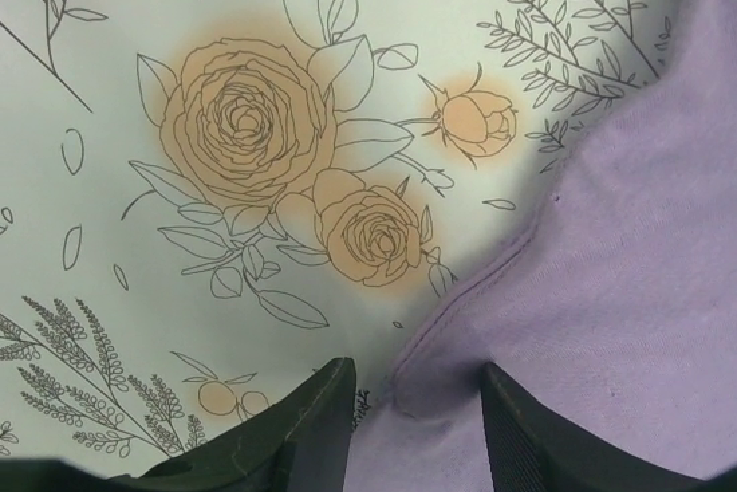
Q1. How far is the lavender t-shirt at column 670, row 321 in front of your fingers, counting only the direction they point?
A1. Moving straight along its axis, the tool tip reaches the level of the lavender t-shirt at column 670, row 321 after 1.4 centimetres.

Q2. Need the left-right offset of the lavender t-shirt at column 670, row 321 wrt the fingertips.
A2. For the fingers to line up with the lavender t-shirt at column 670, row 321, the hand should shift 7.5 centimetres to the right.

